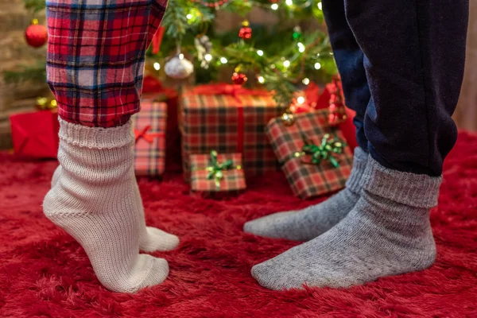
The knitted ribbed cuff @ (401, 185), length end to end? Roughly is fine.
113 mm
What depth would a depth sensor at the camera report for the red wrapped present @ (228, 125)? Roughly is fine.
1700 mm
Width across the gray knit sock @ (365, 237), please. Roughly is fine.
110 mm
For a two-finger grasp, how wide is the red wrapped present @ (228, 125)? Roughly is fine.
229 mm
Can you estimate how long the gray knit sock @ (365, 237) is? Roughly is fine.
293 mm
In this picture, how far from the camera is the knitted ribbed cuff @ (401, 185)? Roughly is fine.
1163 mm
